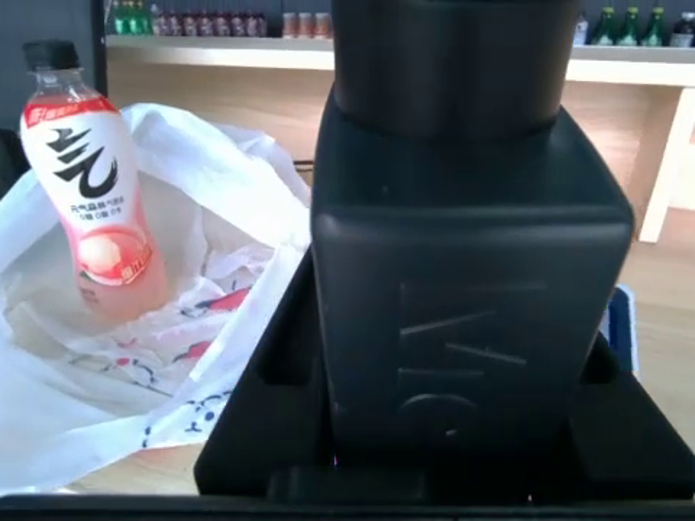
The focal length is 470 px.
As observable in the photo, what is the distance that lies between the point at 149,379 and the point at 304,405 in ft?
0.983

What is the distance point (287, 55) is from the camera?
51.9cm

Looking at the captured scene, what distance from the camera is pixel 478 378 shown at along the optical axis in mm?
60

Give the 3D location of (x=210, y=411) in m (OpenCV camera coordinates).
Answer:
(-0.080, 0.090, 0.288)

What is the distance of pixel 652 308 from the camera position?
0.383 metres

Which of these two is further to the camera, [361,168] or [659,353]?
[659,353]

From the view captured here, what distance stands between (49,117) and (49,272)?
148 mm

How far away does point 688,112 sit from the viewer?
0.408 metres

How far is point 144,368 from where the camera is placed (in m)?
0.348

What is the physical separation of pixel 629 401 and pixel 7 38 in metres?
0.635

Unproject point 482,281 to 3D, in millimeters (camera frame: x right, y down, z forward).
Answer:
(15, 2, 51)

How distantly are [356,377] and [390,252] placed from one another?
0.068 feet

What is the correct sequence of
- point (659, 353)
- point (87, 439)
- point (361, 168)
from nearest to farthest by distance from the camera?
1. point (361, 168)
2. point (87, 439)
3. point (659, 353)

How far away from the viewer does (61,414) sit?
0.298 meters

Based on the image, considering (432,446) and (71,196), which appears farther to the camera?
(71,196)

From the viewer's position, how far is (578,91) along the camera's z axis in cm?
51.1

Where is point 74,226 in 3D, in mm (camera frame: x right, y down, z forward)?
(-196, -25, 358)

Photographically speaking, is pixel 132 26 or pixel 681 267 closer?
pixel 681 267

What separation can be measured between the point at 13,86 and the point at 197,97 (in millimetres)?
234

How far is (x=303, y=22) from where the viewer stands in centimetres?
189.8

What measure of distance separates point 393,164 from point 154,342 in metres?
0.360

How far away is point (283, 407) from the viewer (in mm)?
75

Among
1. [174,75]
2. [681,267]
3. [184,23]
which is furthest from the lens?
[184,23]
